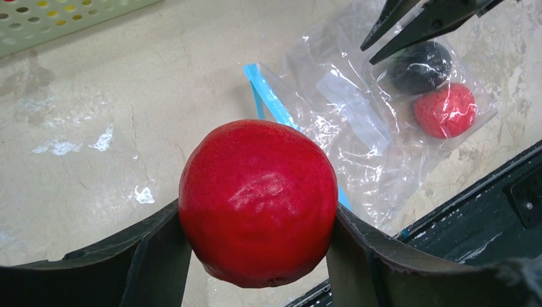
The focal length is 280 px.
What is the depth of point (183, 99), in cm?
30.1
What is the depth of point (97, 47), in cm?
28.3
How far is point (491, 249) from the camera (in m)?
0.383
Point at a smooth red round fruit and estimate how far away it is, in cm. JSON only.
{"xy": [258, 195], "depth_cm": 9.7}
